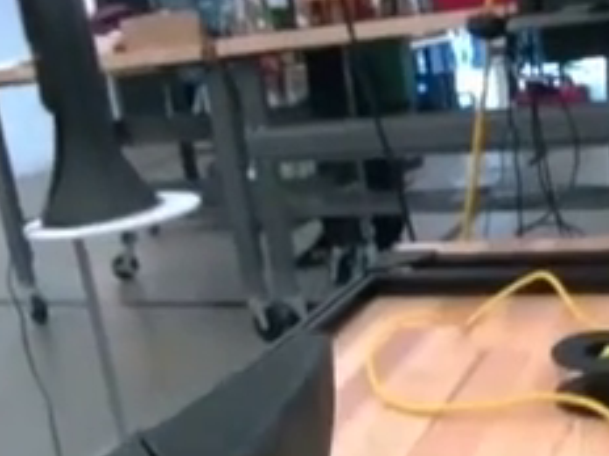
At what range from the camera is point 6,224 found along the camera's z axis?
3561 mm

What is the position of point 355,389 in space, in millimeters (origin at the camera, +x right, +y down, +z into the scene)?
(40, 119, 628)

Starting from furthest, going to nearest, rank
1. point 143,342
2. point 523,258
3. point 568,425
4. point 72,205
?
point 143,342
point 72,205
point 523,258
point 568,425

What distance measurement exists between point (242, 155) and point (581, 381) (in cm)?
231.3

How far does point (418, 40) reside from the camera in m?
2.552

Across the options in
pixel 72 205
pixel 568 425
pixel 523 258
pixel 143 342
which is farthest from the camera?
pixel 143 342

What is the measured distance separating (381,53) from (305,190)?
1.758 feet

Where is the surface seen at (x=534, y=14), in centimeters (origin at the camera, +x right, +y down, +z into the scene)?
(30.6, -28.4, 109.7)

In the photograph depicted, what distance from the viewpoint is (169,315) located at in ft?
11.002

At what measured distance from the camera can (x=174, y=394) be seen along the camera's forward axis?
2587mm

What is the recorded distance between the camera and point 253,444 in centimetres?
7.7

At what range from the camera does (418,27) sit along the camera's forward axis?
234.2 centimetres

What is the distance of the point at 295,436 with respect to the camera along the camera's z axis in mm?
90

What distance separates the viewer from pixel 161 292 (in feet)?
12.126

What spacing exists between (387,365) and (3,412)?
225.6cm

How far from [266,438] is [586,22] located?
106.1 centimetres

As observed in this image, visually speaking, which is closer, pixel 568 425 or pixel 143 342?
pixel 568 425

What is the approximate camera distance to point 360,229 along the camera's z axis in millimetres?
3289

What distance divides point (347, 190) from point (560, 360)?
7.807 ft

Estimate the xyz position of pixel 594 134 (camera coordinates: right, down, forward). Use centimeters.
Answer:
(77.9, -25.0, 219.6)

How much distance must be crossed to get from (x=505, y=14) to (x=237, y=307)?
2308 mm
